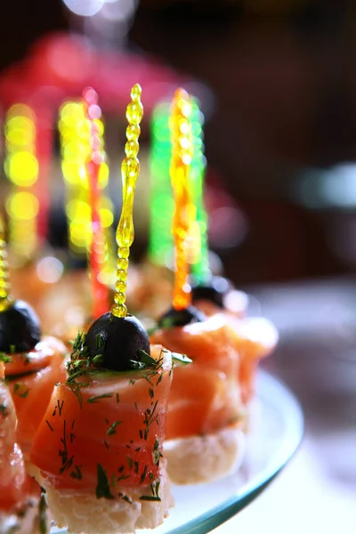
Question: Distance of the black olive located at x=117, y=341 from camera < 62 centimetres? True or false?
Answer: true

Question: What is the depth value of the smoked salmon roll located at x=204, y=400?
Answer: It's about 30.1 centimetres away.

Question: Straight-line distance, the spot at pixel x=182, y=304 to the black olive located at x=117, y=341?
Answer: ~5.7 centimetres

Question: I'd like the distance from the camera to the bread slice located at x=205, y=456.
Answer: The bread slice located at x=205, y=456 sits about 30.2 centimetres away.

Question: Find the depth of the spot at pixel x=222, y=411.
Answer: The camera is 30.9 centimetres from the spot at pixel x=222, y=411.

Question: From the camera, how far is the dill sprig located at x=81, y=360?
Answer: I'd estimate 25.9 centimetres.

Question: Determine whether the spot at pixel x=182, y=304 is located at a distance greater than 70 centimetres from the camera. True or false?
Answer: false

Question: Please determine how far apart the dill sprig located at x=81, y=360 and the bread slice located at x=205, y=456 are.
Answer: It's about 6.2 centimetres.

